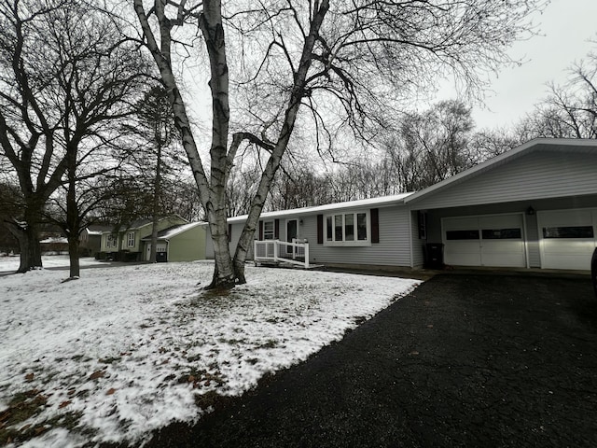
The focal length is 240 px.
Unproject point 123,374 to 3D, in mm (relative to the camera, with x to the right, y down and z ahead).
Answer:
(-1565, 1348, 2135)

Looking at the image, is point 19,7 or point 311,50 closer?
point 311,50

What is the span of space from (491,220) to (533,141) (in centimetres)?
337

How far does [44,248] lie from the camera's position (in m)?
34.7

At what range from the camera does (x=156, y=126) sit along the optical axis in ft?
25.6

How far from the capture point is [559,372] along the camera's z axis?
221 cm

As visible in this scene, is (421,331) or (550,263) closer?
(421,331)

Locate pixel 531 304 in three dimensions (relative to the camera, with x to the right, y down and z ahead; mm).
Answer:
(4218, 1462, 4324)

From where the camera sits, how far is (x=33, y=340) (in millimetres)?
2855

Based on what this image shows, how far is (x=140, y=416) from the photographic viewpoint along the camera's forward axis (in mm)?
1646

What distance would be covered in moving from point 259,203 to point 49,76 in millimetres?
7382

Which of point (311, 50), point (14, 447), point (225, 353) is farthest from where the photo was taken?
point (311, 50)

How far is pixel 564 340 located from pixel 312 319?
3.08m

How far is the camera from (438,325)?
345 cm

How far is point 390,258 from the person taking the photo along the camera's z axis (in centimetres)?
923

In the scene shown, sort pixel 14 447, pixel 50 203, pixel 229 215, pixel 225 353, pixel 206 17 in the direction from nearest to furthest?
1. pixel 14 447
2. pixel 225 353
3. pixel 206 17
4. pixel 50 203
5. pixel 229 215

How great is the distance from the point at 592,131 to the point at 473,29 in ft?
55.0

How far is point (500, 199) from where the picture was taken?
24.5 feet

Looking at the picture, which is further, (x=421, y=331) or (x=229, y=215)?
(x=229, y=215)

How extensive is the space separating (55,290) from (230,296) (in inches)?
174

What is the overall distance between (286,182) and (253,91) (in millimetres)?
3050

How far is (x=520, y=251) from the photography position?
28.2ft

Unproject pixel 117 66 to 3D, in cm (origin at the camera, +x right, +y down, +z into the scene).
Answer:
(-536, -464, 705)
